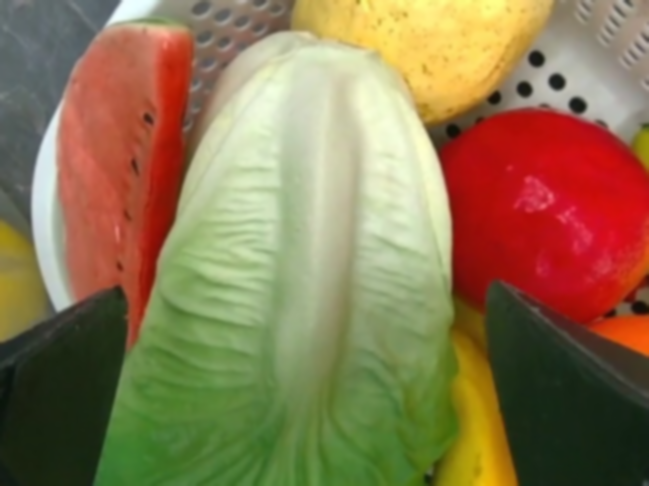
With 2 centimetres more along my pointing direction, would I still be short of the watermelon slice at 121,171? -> Yep
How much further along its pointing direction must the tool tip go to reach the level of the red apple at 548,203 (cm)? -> About 4.0 centimetres
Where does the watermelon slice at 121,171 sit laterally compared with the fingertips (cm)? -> Left 6.0 centimetres
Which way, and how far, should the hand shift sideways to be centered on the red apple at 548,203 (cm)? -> Right 7.2 centimetres
